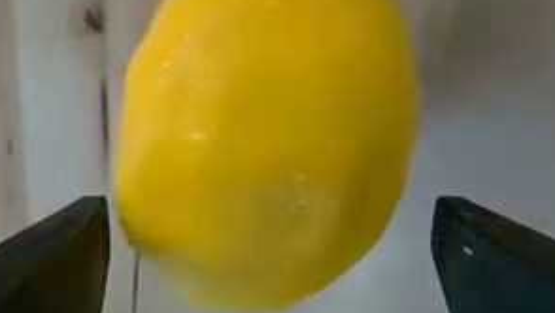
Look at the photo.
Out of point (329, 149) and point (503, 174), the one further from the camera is point (503, 174).
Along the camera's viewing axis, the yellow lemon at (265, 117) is 3.4 inches out.
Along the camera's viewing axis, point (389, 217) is 4.0 inches out.
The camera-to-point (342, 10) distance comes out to 3.5 inches.
